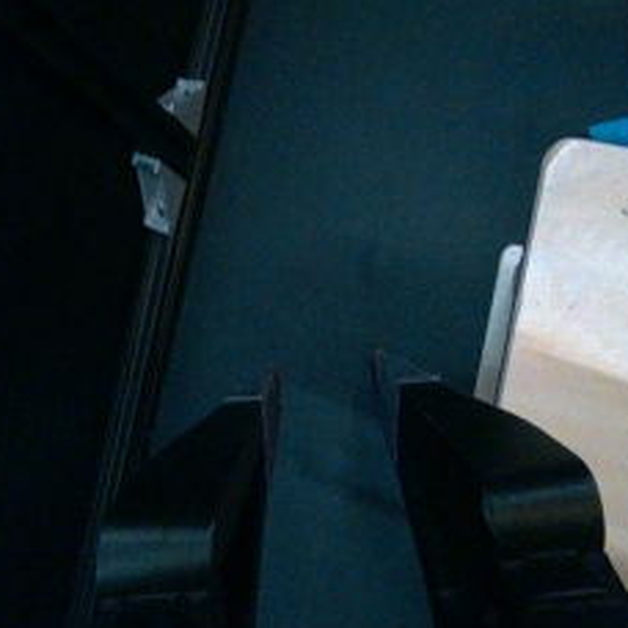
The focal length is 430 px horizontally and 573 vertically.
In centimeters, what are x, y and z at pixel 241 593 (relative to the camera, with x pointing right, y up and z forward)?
(-1.7, -4.8, 9.9)

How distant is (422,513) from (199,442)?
0.059 m

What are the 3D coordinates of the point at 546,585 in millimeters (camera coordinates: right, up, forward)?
(38, -33, 68)

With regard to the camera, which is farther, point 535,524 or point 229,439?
point 229,439

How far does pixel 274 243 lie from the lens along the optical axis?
297mm

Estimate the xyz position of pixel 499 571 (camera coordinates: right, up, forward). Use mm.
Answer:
(31, -32, 71)

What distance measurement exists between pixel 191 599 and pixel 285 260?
23.2 centimetres

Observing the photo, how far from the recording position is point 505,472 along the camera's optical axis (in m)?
0.075

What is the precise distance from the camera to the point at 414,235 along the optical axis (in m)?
0.268

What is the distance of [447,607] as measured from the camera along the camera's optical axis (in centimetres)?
9.9

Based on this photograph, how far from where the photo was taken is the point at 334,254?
0.929ft

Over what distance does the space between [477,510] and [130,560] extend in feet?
0.196

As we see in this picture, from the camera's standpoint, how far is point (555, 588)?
2.68 inches

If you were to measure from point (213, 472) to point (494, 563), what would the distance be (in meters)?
0.052

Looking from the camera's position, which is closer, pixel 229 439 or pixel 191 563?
pixel 191 563

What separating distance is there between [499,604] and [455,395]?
4.1 cm

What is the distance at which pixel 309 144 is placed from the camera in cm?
29.5

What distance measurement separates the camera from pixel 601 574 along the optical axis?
0.227 feet

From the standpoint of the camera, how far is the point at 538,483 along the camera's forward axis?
0.238ft

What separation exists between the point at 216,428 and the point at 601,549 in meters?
0.078
